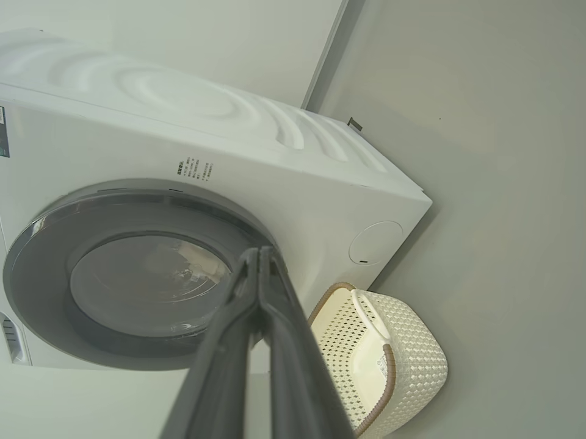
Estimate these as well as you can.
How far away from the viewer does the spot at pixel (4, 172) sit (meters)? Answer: Roughly 0.332 meters from the viewpoint.
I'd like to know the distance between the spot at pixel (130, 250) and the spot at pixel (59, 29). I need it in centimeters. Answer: approx 70.4 centimeters
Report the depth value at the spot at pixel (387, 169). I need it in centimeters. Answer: Roughly 61.2 centimeters from the viewpoint.
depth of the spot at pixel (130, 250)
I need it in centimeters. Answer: I'd say 47.5 centimeters.
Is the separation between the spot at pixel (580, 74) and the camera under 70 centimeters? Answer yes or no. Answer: Yes.
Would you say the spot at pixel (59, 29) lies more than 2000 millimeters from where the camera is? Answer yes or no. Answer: No.
